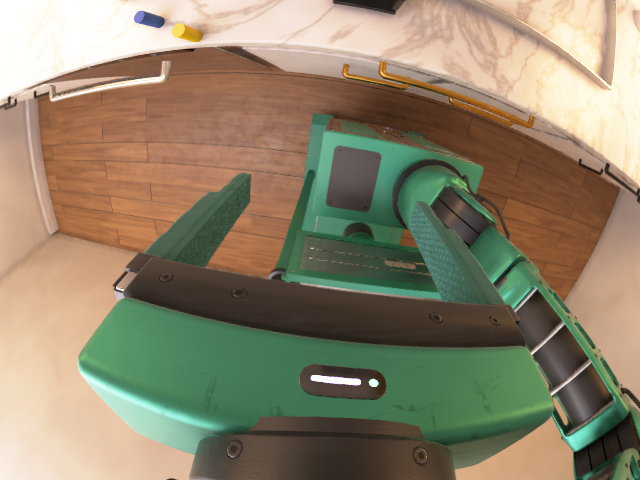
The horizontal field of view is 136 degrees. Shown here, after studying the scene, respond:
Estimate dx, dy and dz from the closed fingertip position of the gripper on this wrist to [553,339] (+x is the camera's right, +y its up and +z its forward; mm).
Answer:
(277, -153, 22)

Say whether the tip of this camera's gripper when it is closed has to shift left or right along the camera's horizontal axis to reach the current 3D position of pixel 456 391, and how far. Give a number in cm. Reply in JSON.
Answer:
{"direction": "right", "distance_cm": 2.3}

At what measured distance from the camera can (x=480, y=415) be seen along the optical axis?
1.78 inches

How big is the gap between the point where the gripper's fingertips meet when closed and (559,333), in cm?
32.2

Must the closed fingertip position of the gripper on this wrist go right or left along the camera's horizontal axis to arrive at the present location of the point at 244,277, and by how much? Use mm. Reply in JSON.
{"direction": "left", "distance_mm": 33}

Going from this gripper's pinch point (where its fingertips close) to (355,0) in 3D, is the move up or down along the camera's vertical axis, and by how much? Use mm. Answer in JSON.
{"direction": "up", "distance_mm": 336}

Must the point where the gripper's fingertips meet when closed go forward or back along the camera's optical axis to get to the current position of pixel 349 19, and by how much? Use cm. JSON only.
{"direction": "forward", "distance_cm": 11.9}

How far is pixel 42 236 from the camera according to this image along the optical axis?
1.49 m

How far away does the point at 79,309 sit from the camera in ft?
3.71

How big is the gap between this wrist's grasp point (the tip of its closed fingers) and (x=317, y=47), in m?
0.32

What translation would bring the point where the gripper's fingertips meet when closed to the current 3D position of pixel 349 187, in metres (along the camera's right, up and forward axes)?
(0.058, 0.089, 0.401)

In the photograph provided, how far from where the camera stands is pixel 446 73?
357mm

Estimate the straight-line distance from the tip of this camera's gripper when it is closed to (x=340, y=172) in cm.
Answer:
40.5

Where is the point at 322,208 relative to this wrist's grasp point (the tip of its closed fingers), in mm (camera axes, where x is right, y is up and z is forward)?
(-4, 44, 431)

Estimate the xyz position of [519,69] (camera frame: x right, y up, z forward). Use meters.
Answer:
(0.366, 0.312, 0.328)

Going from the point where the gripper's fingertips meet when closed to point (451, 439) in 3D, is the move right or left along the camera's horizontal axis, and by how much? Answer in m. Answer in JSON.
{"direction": "right", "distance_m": 0.019}

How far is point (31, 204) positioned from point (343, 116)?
8.390 feet

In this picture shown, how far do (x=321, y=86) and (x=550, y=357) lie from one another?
1.31m

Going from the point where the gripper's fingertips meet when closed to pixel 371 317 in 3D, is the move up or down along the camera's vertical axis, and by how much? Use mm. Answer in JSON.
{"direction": "down", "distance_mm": 52}

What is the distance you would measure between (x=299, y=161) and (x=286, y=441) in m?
1.39
